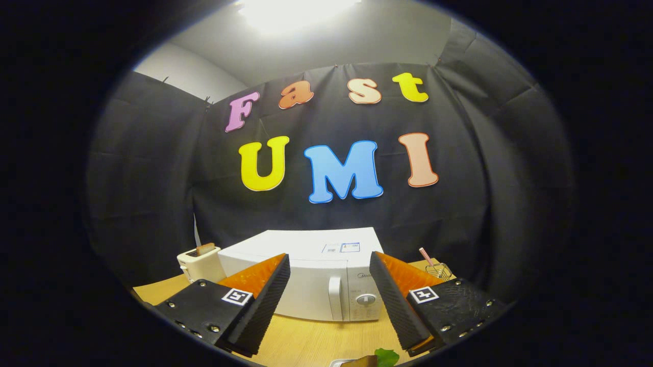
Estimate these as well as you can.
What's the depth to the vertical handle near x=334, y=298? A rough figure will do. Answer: 26 centimeters.
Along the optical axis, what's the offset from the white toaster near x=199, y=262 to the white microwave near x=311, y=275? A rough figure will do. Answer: -11 centimeters.
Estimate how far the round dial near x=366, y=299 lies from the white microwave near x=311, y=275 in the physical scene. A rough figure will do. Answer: 13 centimeters.
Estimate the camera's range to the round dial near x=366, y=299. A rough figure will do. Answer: 27 centimeters.
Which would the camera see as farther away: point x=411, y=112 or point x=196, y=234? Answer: Point x=196, y=234.
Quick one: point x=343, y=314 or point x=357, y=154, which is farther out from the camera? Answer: Point x=357, y=154.
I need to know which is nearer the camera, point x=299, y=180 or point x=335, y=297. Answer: Point x=335, y=297.
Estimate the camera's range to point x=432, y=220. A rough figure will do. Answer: 66 centimeters.
